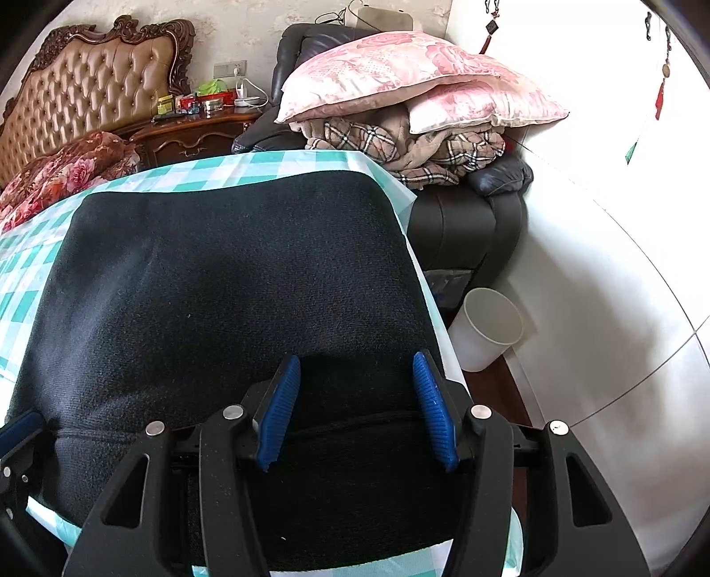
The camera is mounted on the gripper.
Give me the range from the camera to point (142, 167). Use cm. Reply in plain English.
It's 79.6 cm away.
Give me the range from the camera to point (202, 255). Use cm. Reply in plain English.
It's 14.3 cm away.
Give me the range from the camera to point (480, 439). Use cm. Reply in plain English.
It's 6.3 cm away.
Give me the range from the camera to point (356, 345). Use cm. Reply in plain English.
It's 11.4 cm away.
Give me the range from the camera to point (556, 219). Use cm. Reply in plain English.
It's 64.5 cm away.
